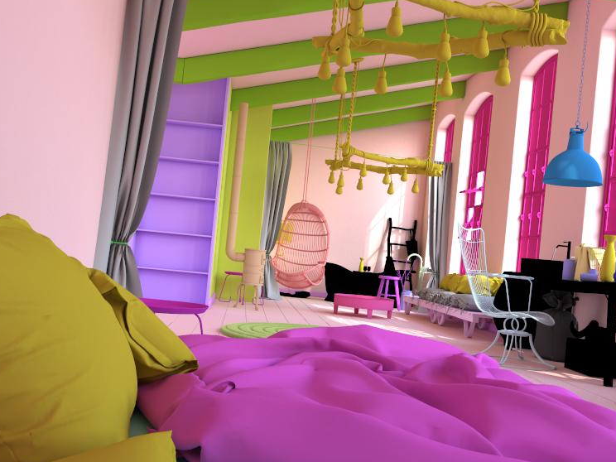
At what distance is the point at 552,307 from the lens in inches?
319

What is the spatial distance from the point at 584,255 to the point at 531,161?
354 centimetres

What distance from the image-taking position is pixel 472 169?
504 inches

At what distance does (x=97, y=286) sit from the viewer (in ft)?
7.33

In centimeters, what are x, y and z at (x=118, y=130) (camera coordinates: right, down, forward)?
(-120, -64, 466)

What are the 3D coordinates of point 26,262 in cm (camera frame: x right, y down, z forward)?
(-67, 8, 172)

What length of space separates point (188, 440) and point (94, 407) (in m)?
0.23

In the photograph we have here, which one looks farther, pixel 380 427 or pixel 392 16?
pixel 392 16

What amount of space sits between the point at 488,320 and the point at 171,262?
177 inches

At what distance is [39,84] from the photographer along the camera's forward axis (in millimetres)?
3048

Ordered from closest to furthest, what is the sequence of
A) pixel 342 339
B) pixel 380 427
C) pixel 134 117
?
pixel 380 427 < pixel 342 339 < pixel 134 117

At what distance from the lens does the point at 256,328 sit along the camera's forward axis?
6.99 meters

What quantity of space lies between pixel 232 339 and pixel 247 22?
5269 millimetres

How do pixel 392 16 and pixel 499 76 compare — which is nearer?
pixel 392 16

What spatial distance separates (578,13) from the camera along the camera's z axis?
8.62 m

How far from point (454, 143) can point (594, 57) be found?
526 centimetres

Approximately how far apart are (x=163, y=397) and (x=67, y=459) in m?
0.80

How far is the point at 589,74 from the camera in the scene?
8171mm

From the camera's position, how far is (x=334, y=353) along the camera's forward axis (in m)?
2.72

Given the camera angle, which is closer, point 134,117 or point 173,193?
point 134,117

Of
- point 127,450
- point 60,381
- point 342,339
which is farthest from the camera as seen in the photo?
point 342,339

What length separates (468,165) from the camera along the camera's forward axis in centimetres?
1288

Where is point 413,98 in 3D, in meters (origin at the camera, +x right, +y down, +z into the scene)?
(1.83, -2.29, 12.87)
